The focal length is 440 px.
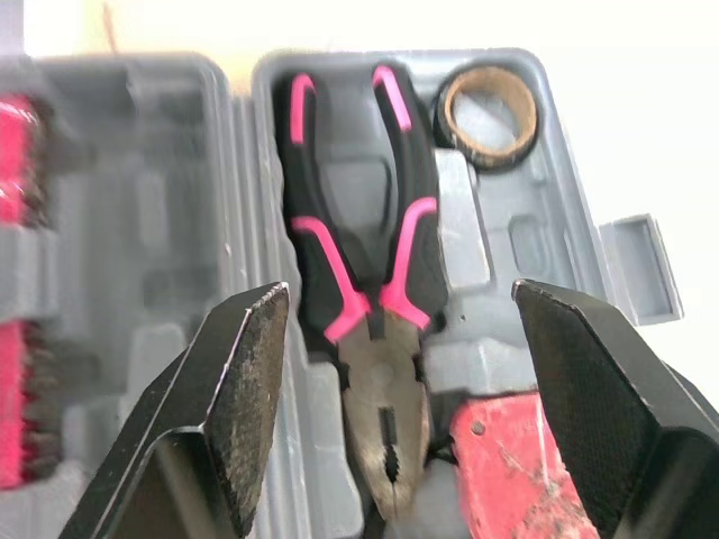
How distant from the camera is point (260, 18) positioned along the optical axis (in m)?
0.182

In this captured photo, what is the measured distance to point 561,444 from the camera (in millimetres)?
79

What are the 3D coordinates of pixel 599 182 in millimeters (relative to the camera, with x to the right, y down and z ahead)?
(103, -37, 187)

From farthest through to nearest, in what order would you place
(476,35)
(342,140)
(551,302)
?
(476,35) → (342,140) → (551,302)

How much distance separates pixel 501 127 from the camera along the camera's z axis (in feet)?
0.569

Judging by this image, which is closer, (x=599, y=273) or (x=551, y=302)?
(x=551, y=302)

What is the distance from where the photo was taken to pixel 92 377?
0.135m

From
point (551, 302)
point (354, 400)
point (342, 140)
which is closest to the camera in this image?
point (551, 302)

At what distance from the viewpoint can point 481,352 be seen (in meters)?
0.152

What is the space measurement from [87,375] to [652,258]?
0.640ft

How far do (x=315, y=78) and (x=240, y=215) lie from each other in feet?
0.205

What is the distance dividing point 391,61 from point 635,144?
0.115 meters

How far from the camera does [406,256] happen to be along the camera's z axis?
0.147 metres

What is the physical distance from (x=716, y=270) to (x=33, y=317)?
25.5cm

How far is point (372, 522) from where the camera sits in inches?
5.33

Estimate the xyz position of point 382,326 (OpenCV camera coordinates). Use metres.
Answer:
(0.008, 0.019, 0.146)

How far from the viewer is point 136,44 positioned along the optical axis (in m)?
0.172

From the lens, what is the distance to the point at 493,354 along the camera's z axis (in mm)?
153

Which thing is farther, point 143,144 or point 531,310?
point 143,144

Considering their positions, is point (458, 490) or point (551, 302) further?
point (458, 490)

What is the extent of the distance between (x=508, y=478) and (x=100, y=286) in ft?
0.478

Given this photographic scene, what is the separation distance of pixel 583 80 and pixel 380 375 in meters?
0.161

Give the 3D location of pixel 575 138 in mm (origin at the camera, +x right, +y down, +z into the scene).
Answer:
(95, -57, 191)
